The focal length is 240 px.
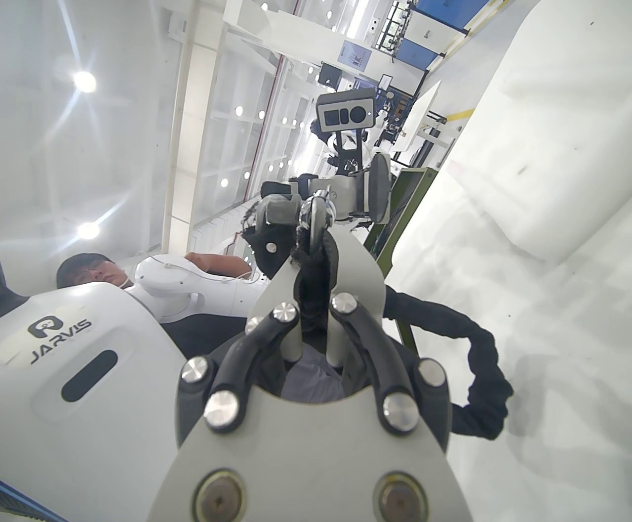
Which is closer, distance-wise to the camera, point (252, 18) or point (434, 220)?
point (434, 220)

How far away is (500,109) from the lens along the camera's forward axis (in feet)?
1.20

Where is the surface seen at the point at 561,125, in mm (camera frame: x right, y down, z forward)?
(264, -135, 230)

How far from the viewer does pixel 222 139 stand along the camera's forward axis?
5.00m

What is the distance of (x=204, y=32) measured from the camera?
3522 millimetres

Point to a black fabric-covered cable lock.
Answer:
(488,375)

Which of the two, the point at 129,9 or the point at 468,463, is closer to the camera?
the point at 468,463

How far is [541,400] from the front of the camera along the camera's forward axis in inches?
6.62

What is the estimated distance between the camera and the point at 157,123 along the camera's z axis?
387.0cm

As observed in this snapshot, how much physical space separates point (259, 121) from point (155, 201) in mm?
3175

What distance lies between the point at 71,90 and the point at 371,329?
172.48 inches

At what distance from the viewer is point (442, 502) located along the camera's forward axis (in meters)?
0.04

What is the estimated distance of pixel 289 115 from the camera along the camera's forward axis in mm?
5958

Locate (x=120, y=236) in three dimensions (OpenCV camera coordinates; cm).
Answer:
(-343.1, -28.6, 406.4)

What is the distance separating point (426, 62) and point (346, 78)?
5.314 feet

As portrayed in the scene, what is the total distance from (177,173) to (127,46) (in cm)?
192.6

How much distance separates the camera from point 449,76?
3.79m

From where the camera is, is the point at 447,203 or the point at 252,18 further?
the point at 252,18
